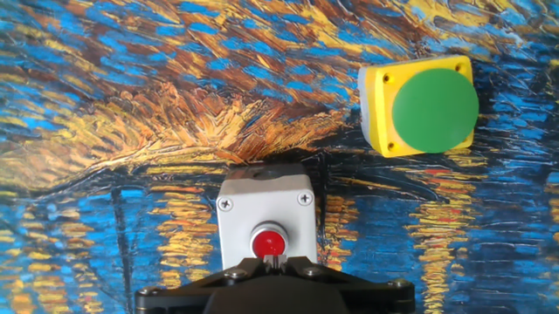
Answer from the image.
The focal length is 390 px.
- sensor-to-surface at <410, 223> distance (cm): 39.1
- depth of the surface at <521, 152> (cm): 37.6
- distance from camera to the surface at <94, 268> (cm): 39.4
